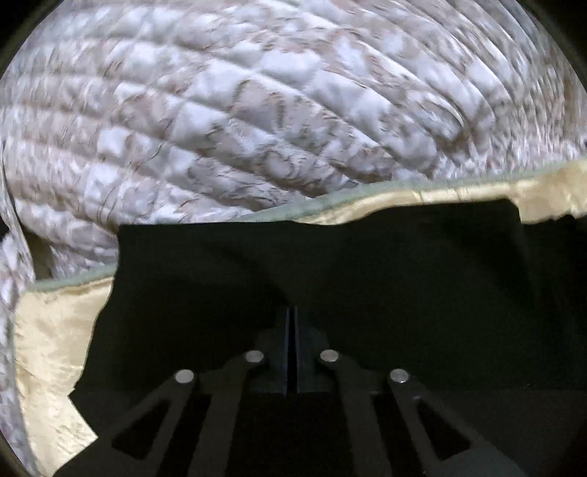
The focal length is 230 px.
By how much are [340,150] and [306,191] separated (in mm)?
39

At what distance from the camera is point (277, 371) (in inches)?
2.85

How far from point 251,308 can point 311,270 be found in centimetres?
3.9

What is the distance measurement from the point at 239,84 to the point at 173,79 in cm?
4.5

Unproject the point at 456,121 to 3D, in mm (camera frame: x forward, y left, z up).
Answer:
(124, -137, 107)

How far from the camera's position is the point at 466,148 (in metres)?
0.15

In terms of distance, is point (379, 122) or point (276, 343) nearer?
point (276, 343)

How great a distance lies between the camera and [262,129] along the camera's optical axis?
0.424 feet

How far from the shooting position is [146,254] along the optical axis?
5.43 inches

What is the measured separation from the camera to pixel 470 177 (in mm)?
138

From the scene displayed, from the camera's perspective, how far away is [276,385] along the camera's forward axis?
66 mm

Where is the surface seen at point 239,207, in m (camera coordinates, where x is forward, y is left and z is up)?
(0.164, 0.038, 0.033)

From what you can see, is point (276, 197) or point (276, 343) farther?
point (276, 197)

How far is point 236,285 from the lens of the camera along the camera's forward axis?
0.12 metres

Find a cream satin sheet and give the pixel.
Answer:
(47,352)

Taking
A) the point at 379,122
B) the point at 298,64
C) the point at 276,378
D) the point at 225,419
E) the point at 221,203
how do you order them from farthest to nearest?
the point at 221,203
the point at 379,122
the point at 298,64
the point at 276,378
the point at 225,419

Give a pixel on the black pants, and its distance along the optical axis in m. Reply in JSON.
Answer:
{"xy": [330, 264], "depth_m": 0.123}

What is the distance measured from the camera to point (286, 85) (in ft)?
0.37

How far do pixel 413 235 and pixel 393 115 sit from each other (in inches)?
3.46
